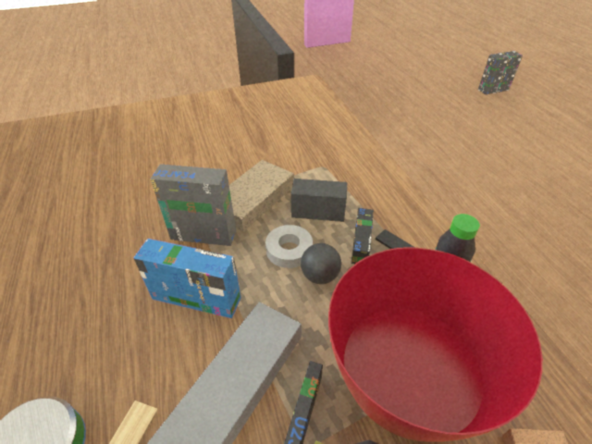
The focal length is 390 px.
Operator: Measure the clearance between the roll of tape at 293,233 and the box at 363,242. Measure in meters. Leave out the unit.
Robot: 0.059
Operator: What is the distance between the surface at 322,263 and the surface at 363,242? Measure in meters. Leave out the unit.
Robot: 0.083
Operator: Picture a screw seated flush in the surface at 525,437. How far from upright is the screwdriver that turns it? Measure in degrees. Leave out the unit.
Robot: 0
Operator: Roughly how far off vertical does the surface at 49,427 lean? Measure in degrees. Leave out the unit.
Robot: 90
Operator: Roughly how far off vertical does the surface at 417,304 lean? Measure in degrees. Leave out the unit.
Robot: 17
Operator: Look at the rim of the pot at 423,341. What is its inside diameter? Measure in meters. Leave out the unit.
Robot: 0.204
